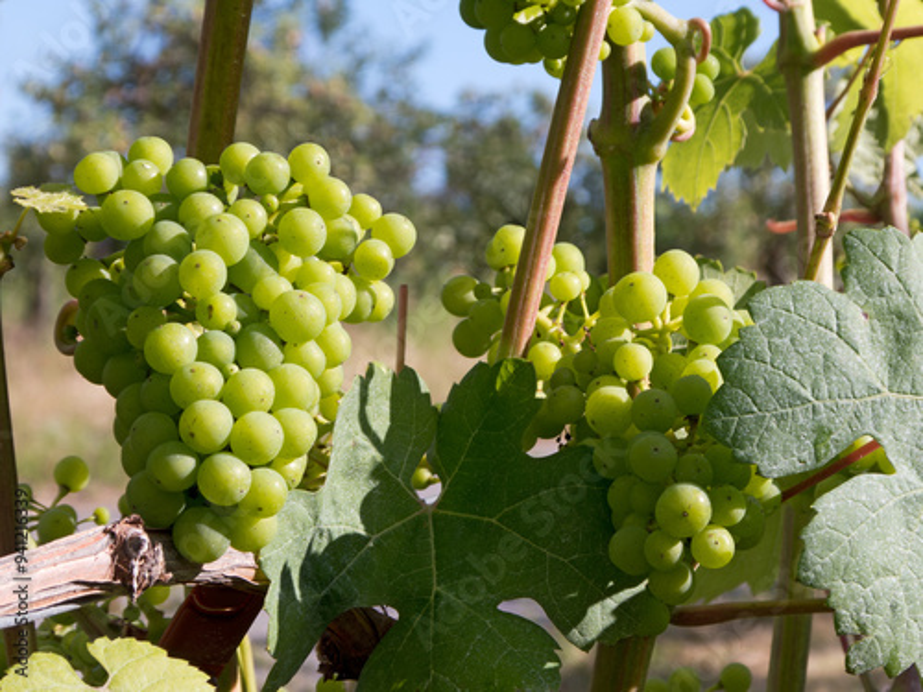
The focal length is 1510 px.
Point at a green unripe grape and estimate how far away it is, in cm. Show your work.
Pixel: (200, 536)
Edge pixels: (179, 517), (222, 554)
Apparent size = √((222 - 179)² + (554 - 517)²) = 57 px
Physical size ≈ 1.4 cm
Depth = focal length × physical size / apparent size = 1510 × 1.4 / 57 = 37.1 cm
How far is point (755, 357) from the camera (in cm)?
40.6
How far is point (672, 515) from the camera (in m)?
0.412
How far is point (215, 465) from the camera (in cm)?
39.5
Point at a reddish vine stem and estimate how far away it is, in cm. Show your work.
Pixel: (744, 611)
Edge pixels: (671, 617), (831, 608)
Apparent size = √((831 - 671)² + (617 - 608)²) = 160 px
Physical size ≈ 4.8 cm
Depth = focal length × physical size / apparent size = 1510 × 4.8 / 160 = 45.3 cm
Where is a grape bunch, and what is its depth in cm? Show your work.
Pixel: (220, 322)
Edge pixels: (205, 561), (231, 144)
Apparent size = √((231 - 205)² + (561 - 144)²) = 418 px
Physical size ≈ 11.3 cm
Depth = focal length × physical size / apparent size = 1510 × 11.3 / 418 = 40.8 cm
